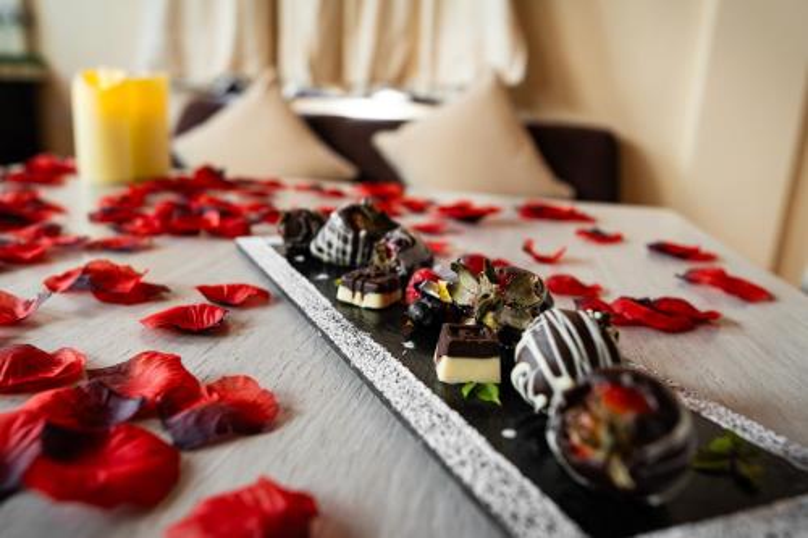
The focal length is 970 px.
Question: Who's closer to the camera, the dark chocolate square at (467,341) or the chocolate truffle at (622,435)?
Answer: The chocolate truffle.

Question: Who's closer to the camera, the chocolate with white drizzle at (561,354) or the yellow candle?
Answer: The chocolate with white drizzle.

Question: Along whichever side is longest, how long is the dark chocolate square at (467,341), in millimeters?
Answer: 23 mm.

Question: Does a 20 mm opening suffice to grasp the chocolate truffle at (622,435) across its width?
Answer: No.

